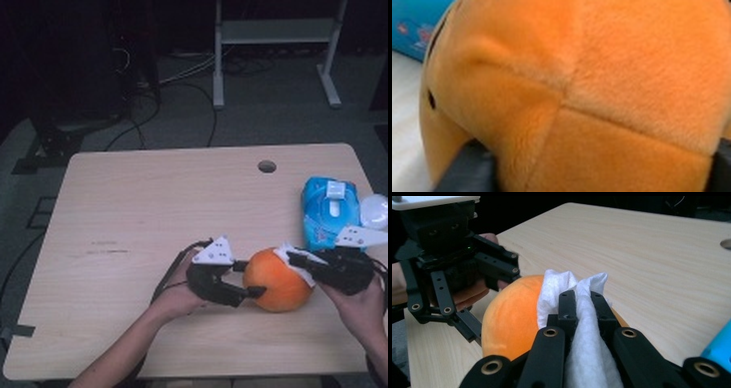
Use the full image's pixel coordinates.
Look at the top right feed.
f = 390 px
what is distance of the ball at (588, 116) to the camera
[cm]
Roughly 7.8 cm from the viewpoint.
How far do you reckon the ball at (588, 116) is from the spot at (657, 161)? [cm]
It comes to 1.7 cm.
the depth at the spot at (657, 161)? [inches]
Somewhere near 3.1 in.
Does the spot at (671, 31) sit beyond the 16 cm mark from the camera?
No.
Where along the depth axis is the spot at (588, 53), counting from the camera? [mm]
It's 79 mm away.
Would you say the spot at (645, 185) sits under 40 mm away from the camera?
No.
